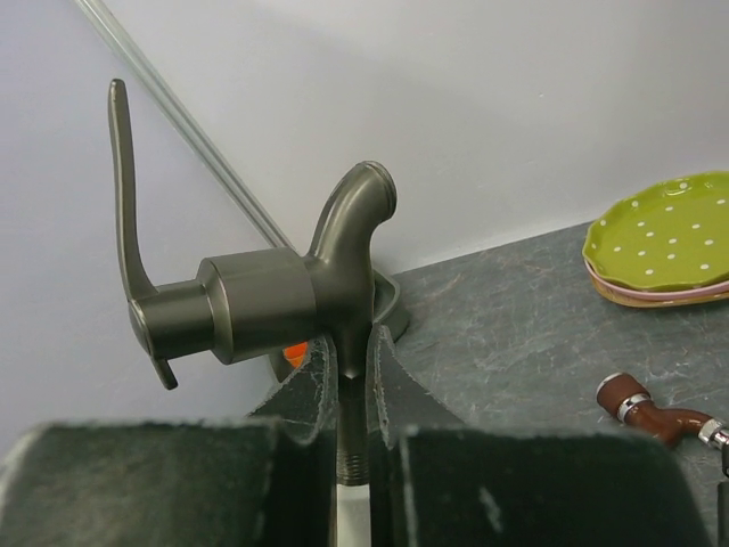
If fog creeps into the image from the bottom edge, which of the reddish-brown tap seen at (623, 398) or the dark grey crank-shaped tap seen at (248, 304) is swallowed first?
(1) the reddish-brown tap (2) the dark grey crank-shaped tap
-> (1)
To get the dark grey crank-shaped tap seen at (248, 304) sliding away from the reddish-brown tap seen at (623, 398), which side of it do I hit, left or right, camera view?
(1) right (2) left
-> (1)
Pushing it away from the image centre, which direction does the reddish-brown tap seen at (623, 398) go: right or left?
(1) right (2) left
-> (1)
